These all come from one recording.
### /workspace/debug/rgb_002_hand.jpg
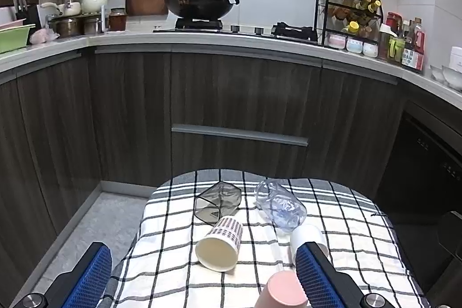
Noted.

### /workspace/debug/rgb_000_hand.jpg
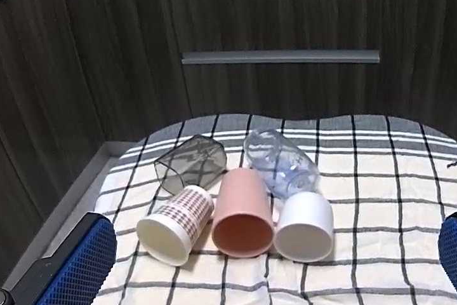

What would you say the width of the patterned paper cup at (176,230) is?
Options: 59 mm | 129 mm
59 mm

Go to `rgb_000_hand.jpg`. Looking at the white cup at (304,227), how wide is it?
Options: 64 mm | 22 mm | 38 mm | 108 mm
64 mm

